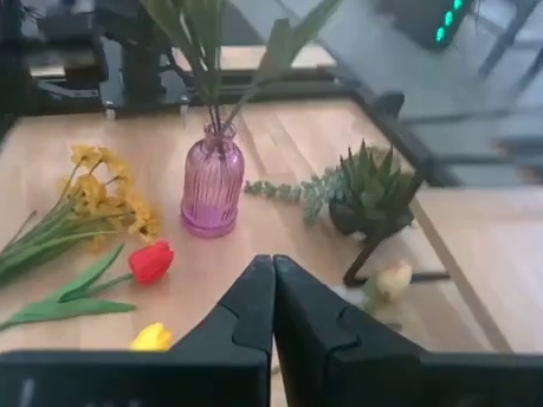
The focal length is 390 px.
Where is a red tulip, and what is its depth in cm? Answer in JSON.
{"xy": [153, 260], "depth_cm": 35.7}
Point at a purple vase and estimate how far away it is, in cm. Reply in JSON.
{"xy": [212, 183], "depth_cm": 36.8}
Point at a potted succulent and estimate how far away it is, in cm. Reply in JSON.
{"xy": [367, 194], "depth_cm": 38.2}
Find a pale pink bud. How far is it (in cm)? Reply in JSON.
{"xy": [394, 278], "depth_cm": 39.7}
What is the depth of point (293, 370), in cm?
7.8
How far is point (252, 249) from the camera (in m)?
0.43
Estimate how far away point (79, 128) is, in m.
0.52
